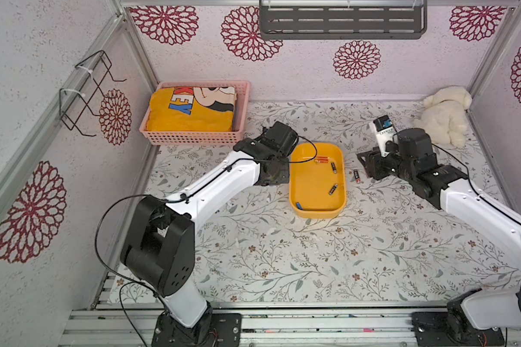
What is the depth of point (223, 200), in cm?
54.6
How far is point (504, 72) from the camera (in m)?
1.083
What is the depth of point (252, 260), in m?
0.868
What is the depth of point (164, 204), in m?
0.477
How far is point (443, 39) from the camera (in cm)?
109.3
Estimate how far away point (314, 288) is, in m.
0.822
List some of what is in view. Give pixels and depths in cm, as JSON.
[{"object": "pink plastic basket", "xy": [178, 112], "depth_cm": 108.9}, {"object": "yellow folded cartoon shirt", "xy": [212, 108], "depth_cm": 112.6}]
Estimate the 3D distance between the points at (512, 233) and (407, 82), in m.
0.839
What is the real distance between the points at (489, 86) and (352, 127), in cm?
52.1
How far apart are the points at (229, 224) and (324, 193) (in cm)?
29.7
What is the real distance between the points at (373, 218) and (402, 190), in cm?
13.8
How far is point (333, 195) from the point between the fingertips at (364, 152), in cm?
19.8
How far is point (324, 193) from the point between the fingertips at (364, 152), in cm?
21.0
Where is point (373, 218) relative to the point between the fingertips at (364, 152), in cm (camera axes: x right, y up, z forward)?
4.2, -19.9, 7.8
